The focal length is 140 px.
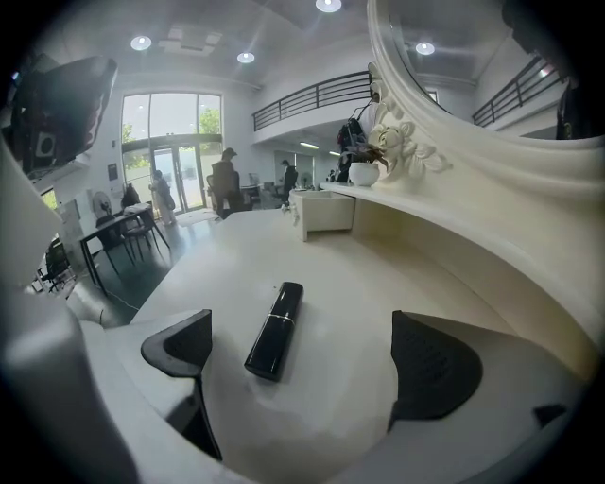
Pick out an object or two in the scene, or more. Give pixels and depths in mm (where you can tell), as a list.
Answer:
- black lipstick tube (275, 331)
- small cream drawer box (325, 210): 237 mm
- small potted plant (364, 170): 235 mm

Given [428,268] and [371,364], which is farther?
[428,268]

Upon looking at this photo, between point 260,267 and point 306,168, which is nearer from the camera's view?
point 260,267

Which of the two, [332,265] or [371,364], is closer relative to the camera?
[371,364]

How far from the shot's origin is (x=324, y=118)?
306.1 cm

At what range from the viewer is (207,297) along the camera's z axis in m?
0.127

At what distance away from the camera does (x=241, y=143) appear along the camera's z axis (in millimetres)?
4354

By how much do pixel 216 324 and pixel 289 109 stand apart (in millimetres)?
5335

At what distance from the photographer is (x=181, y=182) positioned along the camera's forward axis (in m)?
3.595

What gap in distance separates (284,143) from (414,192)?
6012 mm

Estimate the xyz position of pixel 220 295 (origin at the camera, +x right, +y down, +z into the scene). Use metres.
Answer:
(-0.084, 0.055, 0.130)

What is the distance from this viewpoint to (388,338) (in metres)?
0.084

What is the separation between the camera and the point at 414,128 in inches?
6.66

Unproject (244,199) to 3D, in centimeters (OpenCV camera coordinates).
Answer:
(-93.6, -68.1, 217.3)

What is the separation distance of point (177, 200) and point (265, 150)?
3.727 meters

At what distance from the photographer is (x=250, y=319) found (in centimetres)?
10.7

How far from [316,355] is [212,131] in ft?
19.666

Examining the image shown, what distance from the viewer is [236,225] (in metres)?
0.350
